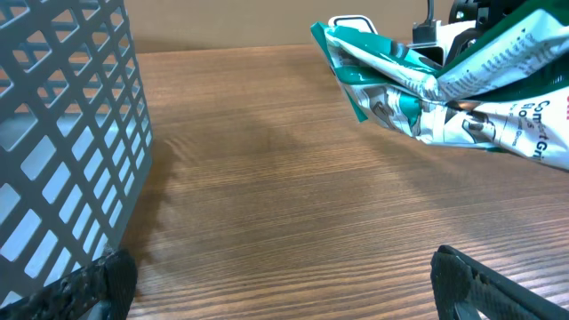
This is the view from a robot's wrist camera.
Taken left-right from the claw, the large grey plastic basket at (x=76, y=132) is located 141 millimeters to the left.
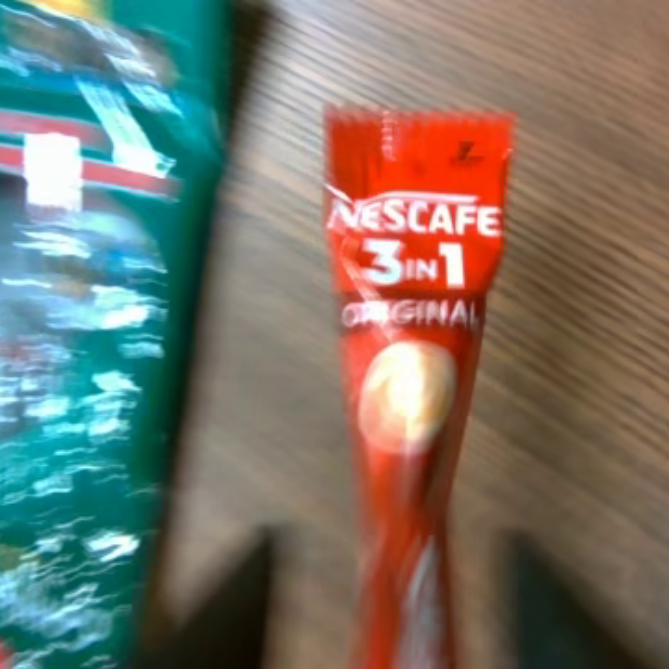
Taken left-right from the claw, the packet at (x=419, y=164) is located 4 millimeters to the right.
